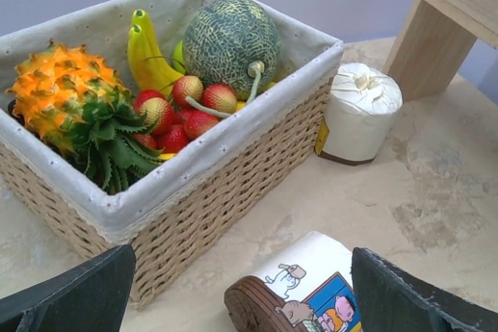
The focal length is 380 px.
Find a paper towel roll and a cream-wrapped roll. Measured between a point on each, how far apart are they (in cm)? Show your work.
Paper towel roll: at (293, 312), depth ≈ 31.4 cm
Cream-wrapped roll: at (364, 105), depth ≈ 49.5 cm
Gap across the image ≈ 24.2 cm
Depth gap = 49.5 - 31.4 = 18.1 cm
Straight-line distance = √(gap across the image² + depth gap²) = √(24.2² + 18.1²) = 30.2 cm
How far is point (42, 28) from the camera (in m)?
0.395
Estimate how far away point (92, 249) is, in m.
0.368
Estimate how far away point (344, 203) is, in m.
0.534
